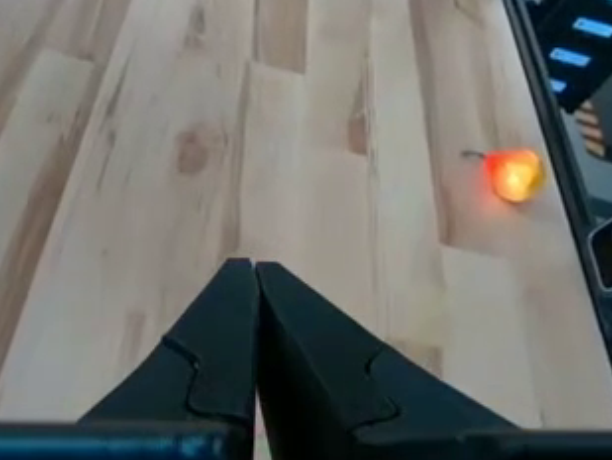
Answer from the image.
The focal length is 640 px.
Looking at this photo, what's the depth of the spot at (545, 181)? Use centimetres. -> 47.0 centimetres
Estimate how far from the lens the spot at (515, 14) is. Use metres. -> 0.600 metres
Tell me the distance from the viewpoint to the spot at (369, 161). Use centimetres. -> 42.5 centimetres
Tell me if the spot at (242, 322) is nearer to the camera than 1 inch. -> no
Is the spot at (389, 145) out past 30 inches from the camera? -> no
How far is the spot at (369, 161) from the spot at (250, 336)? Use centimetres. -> 35.5 centimetres
